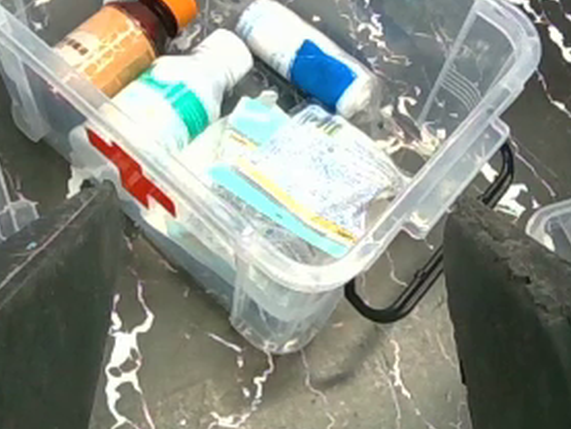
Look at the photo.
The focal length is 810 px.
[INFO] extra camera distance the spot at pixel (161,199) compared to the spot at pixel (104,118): 5.0 cm.
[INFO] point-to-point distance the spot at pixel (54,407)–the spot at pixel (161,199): 24.6 cm.
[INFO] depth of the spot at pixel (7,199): 41.3 cm.
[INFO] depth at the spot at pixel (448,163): 31.9 cm.
